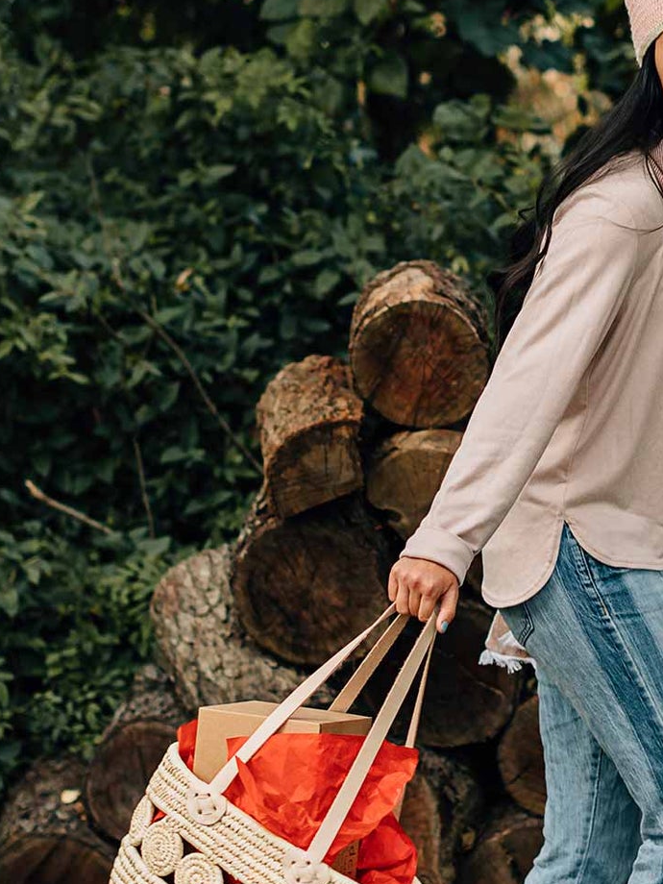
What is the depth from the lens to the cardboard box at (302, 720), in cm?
293.6
